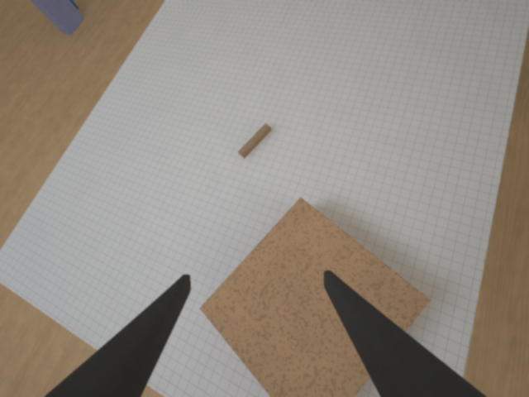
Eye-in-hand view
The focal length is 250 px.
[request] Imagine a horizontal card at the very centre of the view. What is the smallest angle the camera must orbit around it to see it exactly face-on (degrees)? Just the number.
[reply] 22
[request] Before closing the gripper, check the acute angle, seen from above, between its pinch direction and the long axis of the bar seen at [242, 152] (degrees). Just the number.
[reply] 45
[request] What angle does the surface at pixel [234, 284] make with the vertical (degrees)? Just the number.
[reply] 90
